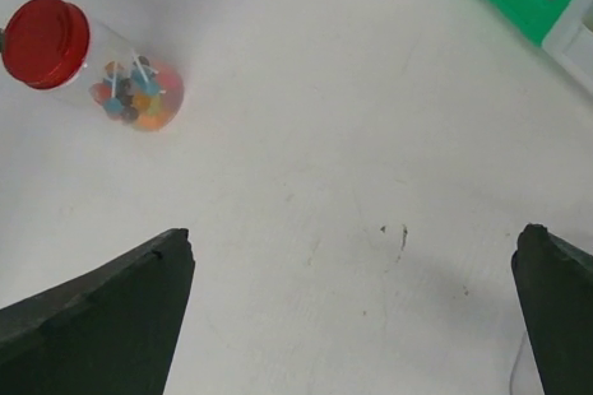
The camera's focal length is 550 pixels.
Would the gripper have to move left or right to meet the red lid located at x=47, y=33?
left

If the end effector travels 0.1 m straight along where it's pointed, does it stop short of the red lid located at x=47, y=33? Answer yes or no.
Yes.

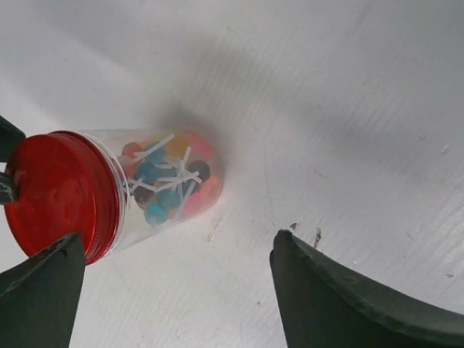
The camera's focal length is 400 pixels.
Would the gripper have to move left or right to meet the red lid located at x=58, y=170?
left

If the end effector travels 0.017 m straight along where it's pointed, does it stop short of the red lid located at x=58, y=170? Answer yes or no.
Yes.

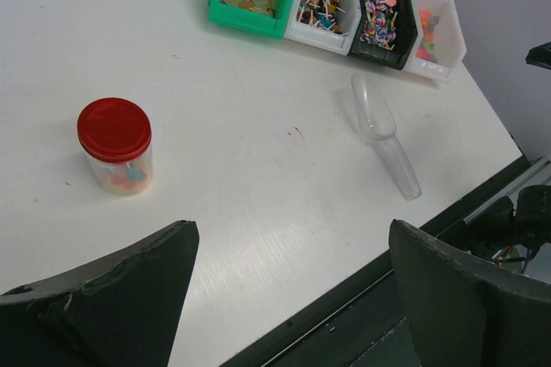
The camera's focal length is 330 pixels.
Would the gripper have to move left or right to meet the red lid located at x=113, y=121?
left

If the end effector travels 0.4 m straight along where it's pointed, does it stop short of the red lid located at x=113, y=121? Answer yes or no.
No.

